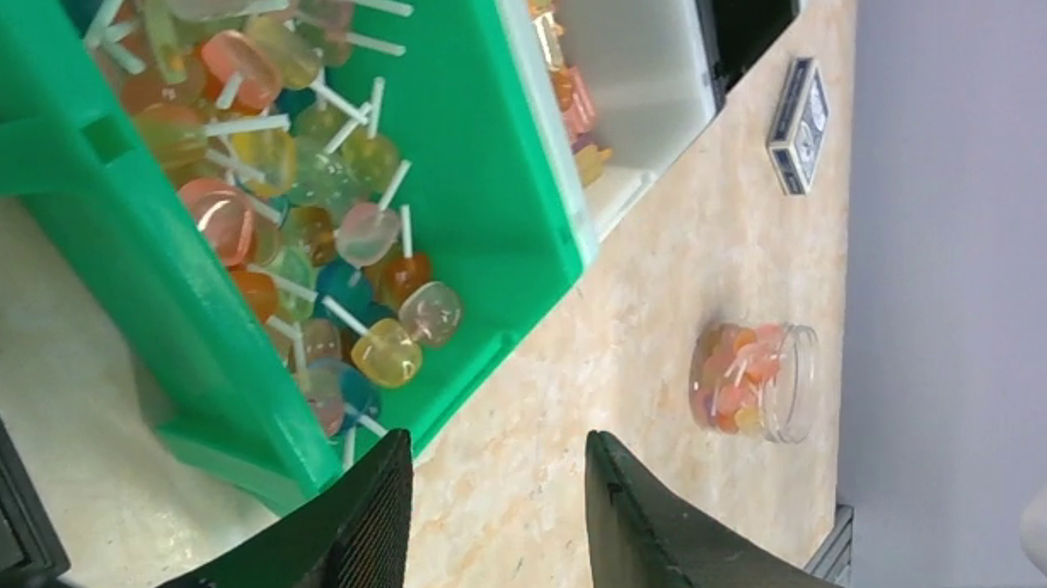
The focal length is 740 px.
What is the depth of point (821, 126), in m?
0.620
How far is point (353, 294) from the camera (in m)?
0.249
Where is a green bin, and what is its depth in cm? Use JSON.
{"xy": [48, 149], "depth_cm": 13.1}
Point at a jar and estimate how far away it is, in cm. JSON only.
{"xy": [751, 370], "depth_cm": 49.9}
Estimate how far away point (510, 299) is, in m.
0.256
